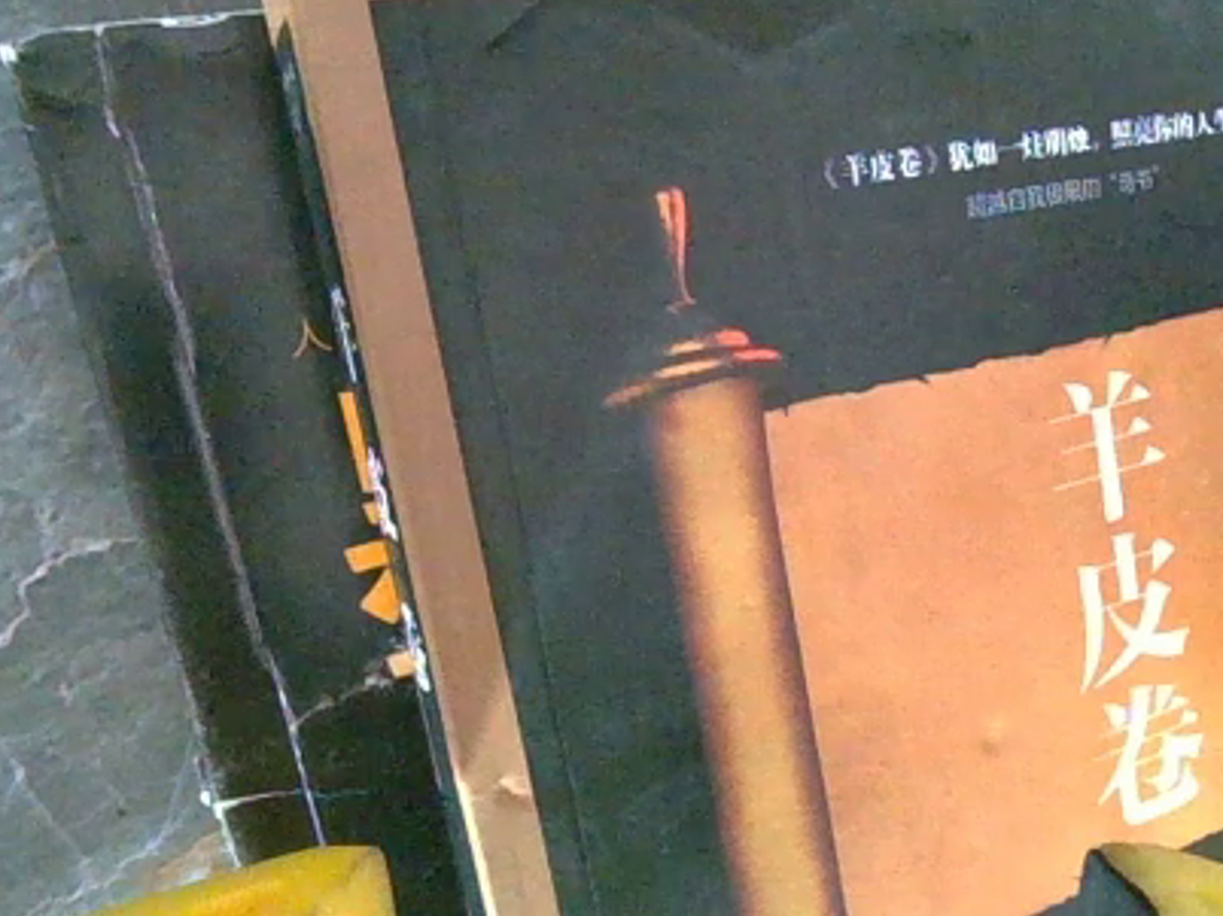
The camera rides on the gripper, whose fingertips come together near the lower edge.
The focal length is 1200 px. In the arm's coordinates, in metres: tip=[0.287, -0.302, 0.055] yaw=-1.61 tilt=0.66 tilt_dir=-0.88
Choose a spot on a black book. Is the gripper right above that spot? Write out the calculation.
Black book: at (162, 147)
Going straight down, the gripper lands at: (655, 858)
Gap right in the picture ≈ -0.037 m
Gap up in the picture ≈ 0.062 m
Picture right, in the arm's axes = (cos(yaw), sin(yaw)) = (cos(-1.61), sin(-1.61)) = (-0.039, -0.999)
Picture up, in the arm's axes = (-sin(yaw), cos(yaw)) = (0.999, -0.039)
Move = gap right · picture right + gap up · picture up = -0.037 · (-0.039, -0.999) + 0.062 · (0.999, -0.039) = (0.063, 0.035) m
Goal = tip + move = (0.287, -0.302) + (0.063, 0.035) = (0.350, -0.267) m
Length of the move = √(0.063² + 0.035²) = 0.072 m
Lined up (within 0.02 m)? 0.072 ≥ 0.02, so no
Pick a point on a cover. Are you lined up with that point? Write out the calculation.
Cover: at (965, 388)
Going straight down, the gripper lands at: (655, 858)
Gap right in the picture ≈ 0.033 m
Gap up in the picture ≈ 0.041 m
Picture right, in the arm's axes = (cos(yaw), sin(yaw)) = (cos(-1.61), sin(-1.61)) = (-0.039, -0.999)
Picture up, in the arm's axes = (-sin(yaw), cos(yaw)) = (0.999, -0.039)
Move = gap right · picture right + gap up · picture up = 0.033 · (-0.039, -0.999) + 0.041 · (0.999, -0.039) = (0.040, -0.035) m
Goal = tip + move = (0.287, -0.302) + (0.040, -0.035) = (0.327, -0.337) m
Length of the move = √(0.040² + (-0.035)²) = 0.053 m
Lined up (within 0.02 m)? 0.053 ≥ 0.02, so no
